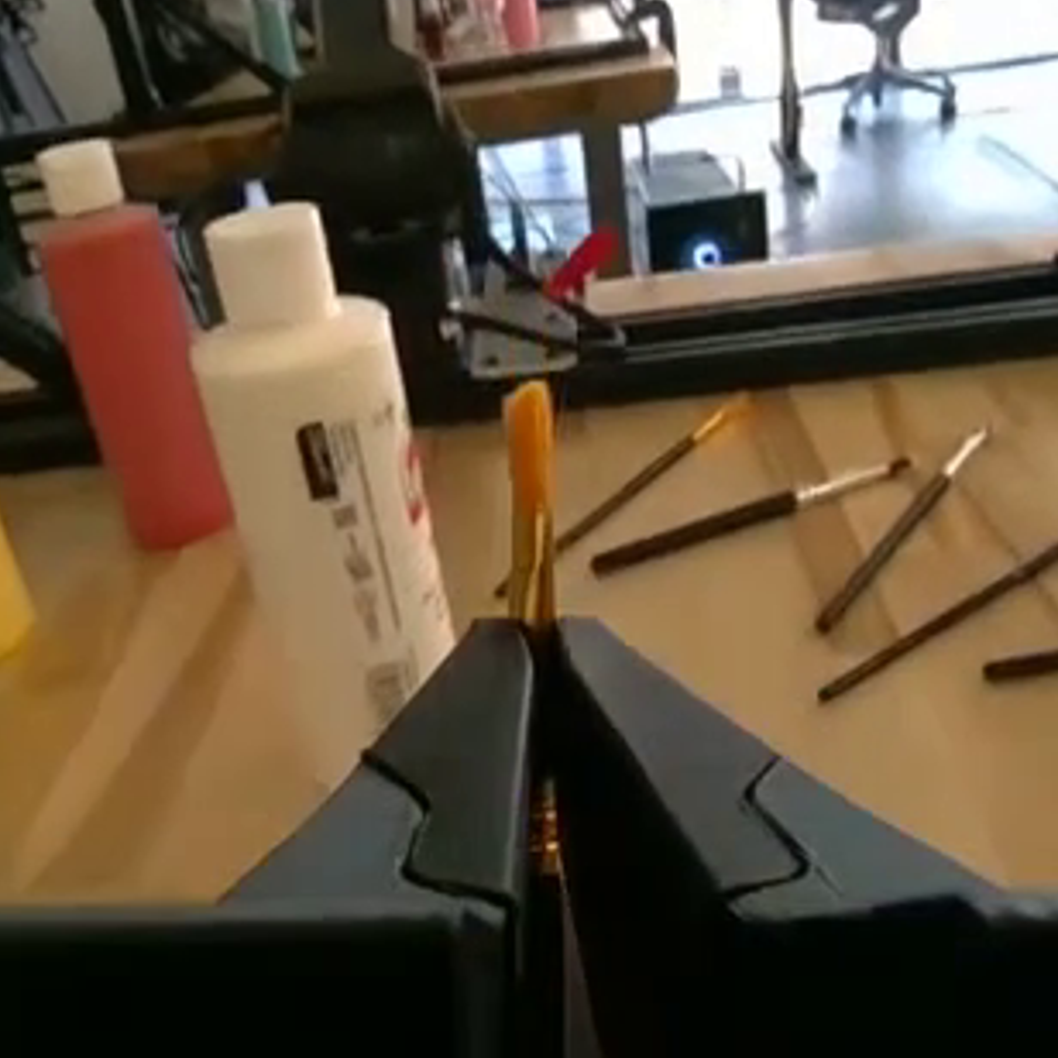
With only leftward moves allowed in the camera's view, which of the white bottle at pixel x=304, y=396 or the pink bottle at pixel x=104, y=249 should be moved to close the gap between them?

the white bottle

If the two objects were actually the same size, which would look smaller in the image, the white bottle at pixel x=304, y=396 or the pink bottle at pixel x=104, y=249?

the pink bottle

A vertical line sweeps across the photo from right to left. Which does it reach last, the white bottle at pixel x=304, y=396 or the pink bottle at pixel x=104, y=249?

the pink bottle

